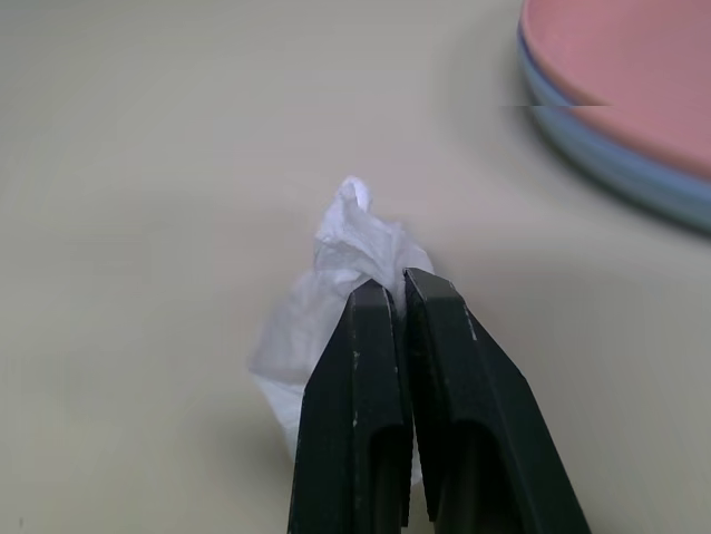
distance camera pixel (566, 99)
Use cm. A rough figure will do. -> Looks like 15 centimeters.
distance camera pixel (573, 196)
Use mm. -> Close to 152 millimeters.
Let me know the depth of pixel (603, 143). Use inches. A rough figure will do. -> I'd say 5 inches.
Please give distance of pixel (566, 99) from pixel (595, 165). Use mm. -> ~24 millimeters
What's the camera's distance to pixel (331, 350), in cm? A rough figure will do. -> 7 centimeters or so.
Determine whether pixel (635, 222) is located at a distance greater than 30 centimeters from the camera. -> No.
